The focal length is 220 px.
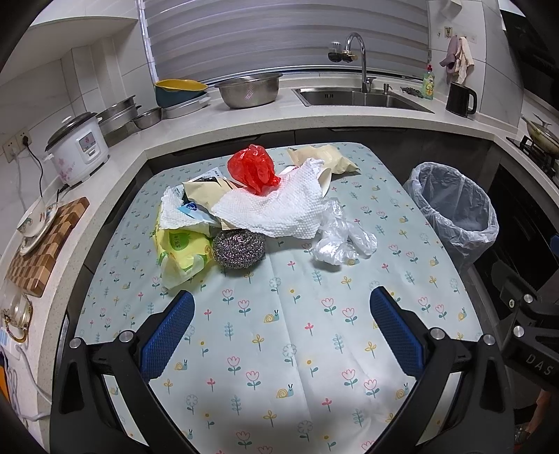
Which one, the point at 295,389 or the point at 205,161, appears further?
the point at 205,161

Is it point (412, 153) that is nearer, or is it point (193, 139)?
point (193, 139)

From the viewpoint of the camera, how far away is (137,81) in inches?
31.66

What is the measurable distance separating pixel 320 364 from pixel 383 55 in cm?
144.3

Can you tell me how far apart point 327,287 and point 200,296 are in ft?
0.585

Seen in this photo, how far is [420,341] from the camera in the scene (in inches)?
2.42

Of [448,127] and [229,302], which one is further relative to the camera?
[448,127]

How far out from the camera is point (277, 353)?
0.714 ft

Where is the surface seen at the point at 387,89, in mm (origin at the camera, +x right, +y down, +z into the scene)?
(573, -732, 877)

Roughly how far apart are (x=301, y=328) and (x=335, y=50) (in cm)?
97.1

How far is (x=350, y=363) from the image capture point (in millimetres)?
198

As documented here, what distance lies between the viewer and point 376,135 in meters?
0.629

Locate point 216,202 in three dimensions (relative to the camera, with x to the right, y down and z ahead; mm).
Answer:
(-99, -37, 320)

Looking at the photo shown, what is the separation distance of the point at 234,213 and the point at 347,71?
116.7 centimetres

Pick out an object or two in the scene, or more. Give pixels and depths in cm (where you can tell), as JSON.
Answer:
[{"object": "beige pouch", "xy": [324, 156]}, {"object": "chequered board", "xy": [43, 240]}, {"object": "yellow wipes pack", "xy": [182, 246], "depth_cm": 31.1}, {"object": "red plastic bag", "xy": [253, 168], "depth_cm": 32.4}, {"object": "clear crumpled bag", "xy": [340, 238]}, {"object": "steel scourer", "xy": [239, 245], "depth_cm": 28.9}]

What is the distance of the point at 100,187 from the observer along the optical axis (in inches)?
17.85

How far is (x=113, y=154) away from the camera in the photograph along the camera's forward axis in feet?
2.161

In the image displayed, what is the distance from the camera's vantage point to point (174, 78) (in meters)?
0.881
